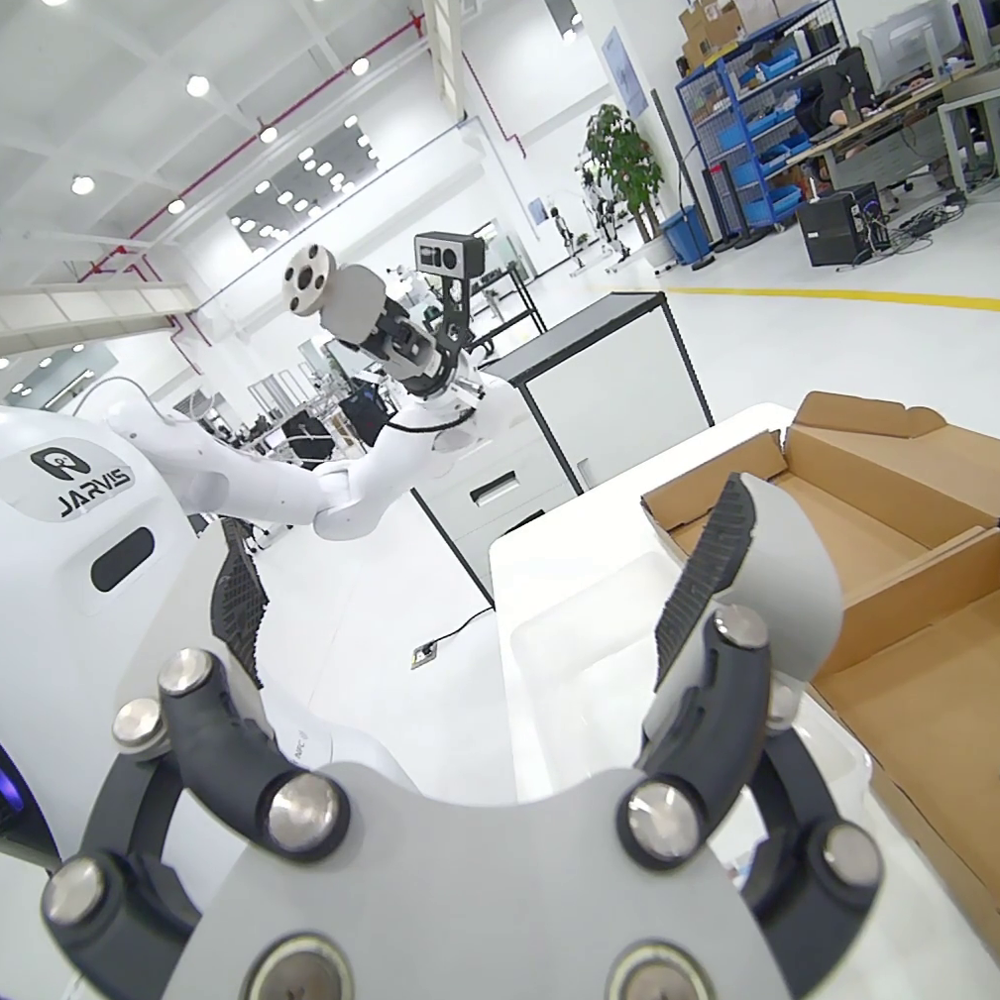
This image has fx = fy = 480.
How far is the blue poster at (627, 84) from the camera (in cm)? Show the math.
Physical span ≈ 66.2 cm
Edges: (607, 35), (640, 114)
Apparent span = √((640 − 607)² + (114 − 35)²) = 86 px
Depth = focal length × physical span / apparent span = 480 × 66.2 / 86 = 369.5 cm
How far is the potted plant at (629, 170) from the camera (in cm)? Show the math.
Physical span ≈ 44.8 cm
Edges: (610, 183), (653, 156)
Apparent span = √((653 − 610)² + (183 − 156)²) = 51 px
Depth = focal length × physical span / apparent span = 480 × 44.8 / 51 = 421.6 cm
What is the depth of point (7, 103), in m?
3.224
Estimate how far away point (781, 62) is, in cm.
341.3
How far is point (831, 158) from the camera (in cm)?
300.2
